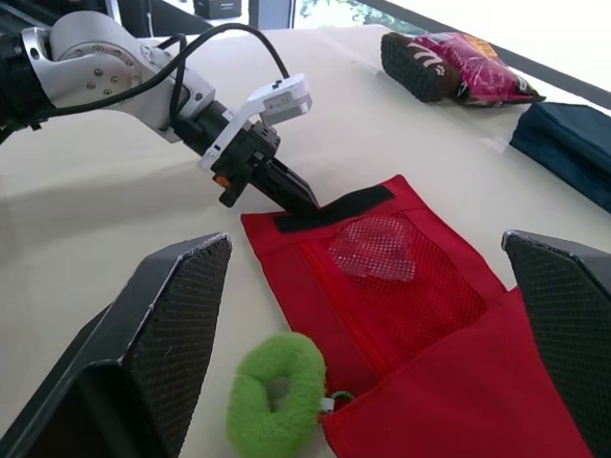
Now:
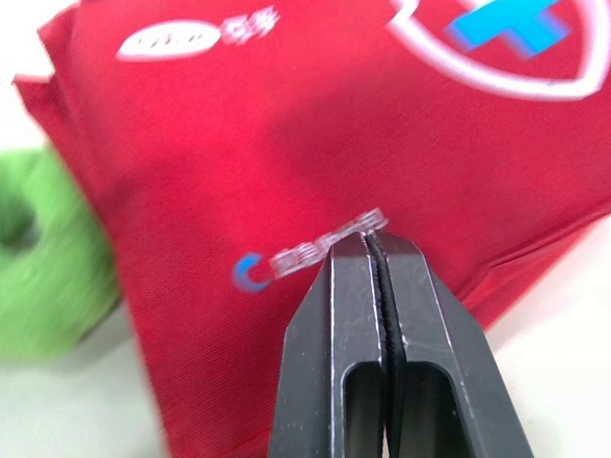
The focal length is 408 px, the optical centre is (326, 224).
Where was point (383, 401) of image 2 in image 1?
out of view
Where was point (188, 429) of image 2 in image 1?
out of view
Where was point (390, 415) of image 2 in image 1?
out of view
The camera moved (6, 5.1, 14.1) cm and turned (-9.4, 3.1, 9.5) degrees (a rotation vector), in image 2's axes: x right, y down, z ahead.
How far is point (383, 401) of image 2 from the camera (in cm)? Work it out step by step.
Same point in image 1: out of view, so can't triangulate
Depth ~ 6.1 cm
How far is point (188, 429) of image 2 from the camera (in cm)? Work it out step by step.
Same point in image 1: out of view, so can't triangulate
Depth ~ 8.3 cm
